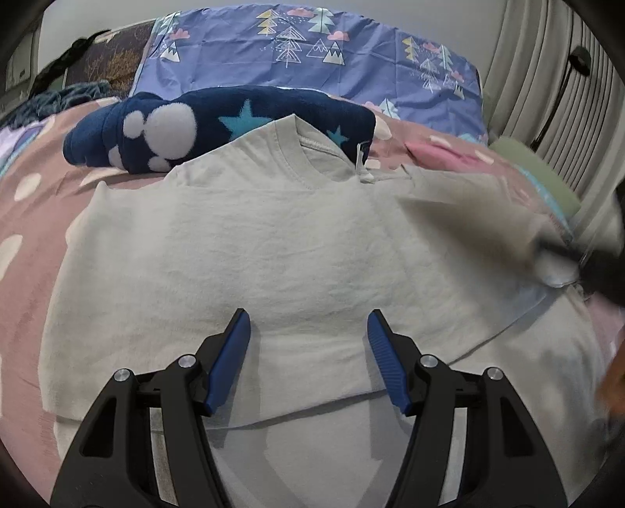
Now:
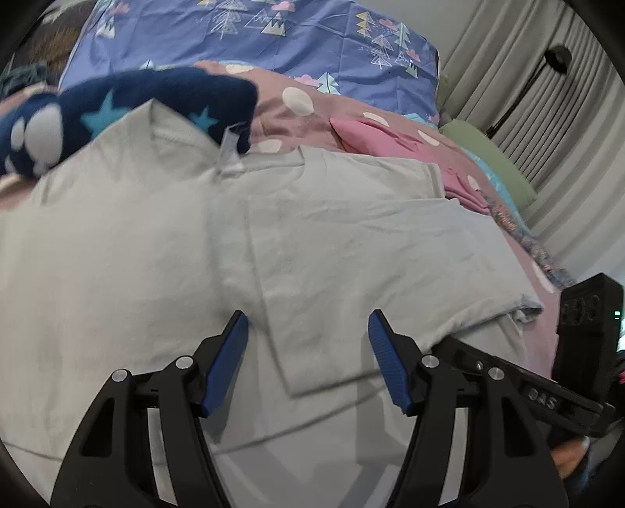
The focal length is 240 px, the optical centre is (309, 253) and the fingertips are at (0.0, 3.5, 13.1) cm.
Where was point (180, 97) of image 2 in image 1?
[316, 115]
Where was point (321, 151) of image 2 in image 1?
[419, 168]
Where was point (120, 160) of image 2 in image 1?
[270, 159]
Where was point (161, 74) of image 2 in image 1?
[290, 93]
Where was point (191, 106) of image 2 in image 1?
[326, 124]
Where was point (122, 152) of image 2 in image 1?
[271, 153]
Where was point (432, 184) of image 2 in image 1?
[504, 195]
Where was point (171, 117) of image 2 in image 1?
[312, 131]
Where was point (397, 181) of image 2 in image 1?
[480, 192]
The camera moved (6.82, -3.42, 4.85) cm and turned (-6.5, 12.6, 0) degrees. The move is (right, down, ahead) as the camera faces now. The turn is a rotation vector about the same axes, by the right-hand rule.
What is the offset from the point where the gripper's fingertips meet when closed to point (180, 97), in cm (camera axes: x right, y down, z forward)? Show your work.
In image 1: (316, 115)
Lens distortion: too large to triangulate
Depth by eye ~ 14.5 cm
Right of the camera ~ -10.5 cm
Down from the camera ~ -12.7 cm
From the fingertips = (right, down, depth) - fingertips = (-10.5, -12.7, 14.5) - (0.0, 3.5, 13.1) = (-10.5, -16.2, 1.4) cm
Between the fingers? no
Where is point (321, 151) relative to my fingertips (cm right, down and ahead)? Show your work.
In image 1: (419, 168)
Lens distortion: too large to triangulate
Depth by eye ~ 23.7 cm
Right of the camera ~ 1.3 cm
Down from the camera ~ -10.8 cm
From the fingertips = (right, down, depth) - fingertips = (1.3, -10.8, 23.7) - (0.0, 3.5, 13.1) = (1.3, -14.3, 10.6) cm
Between the fingers? no
